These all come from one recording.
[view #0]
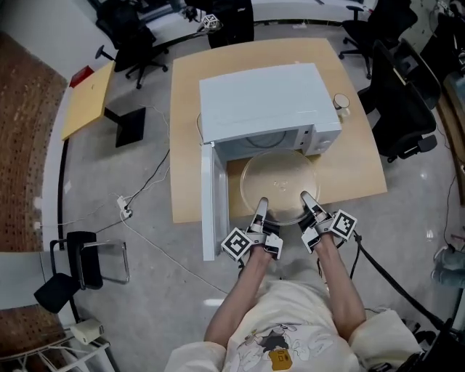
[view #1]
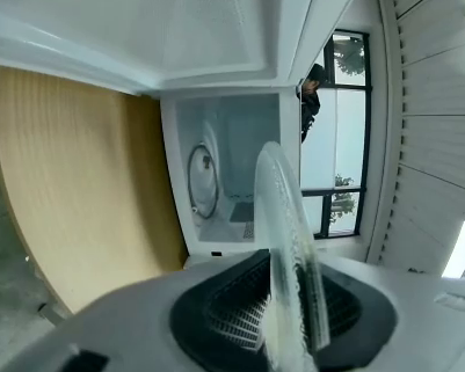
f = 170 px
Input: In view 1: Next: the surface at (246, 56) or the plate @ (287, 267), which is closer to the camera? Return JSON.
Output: {"result": "plate @ (287, 267)"}
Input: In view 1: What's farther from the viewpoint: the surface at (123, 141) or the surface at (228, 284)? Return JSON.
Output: {"result": "surface at (123, 141)"}
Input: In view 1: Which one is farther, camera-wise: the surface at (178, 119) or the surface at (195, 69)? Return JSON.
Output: {"result": "surface at (178, 119)"}
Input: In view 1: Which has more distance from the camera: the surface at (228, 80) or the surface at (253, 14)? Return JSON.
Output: {"result": "surface at (228, 80)"}
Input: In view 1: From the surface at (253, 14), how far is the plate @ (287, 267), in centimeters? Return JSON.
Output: {"result_cm": 16.9}
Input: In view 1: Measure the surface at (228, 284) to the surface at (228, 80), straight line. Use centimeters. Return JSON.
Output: {"result_cm": 22.6}
